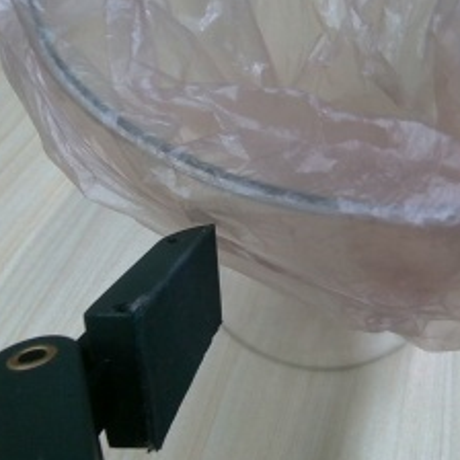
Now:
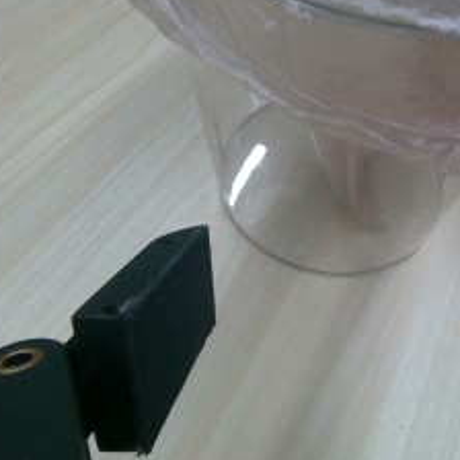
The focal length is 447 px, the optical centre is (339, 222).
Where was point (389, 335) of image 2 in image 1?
[346, 408]
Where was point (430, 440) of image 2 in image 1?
out of view
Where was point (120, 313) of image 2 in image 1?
on the gripper
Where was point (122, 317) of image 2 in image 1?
on the gripper
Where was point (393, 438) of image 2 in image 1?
out of view
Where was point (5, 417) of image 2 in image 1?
on the gripper
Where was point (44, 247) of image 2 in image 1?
out of view
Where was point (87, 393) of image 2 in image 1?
on the gripper
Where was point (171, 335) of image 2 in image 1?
on the gripper
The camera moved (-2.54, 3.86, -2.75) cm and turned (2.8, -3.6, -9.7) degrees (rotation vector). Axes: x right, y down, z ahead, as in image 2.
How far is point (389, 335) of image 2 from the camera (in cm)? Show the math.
Same point in image 1: (346, 408)
Lens distortion: small
Without the rotation = (346, 408) rotated by (-2.8, 3.6, 9.7) degrees = (340, 435)
Shift in y = 435 - 335 = 100 px
Pixels from centre = 435 - 222 = 213 px
Depth = (focal length · move down - pixels from centre · move ahead) / shift = (447 · 3.86 - 213 · (-2.75)) / 100 = (1725.42 - (-585.75)) / 100 = 2311.17 / 100 = 23.1 cm
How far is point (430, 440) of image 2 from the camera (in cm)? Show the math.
Same point in image 1: out of view, so can't triangulate
Depth by eye ≈ 20.6 cm
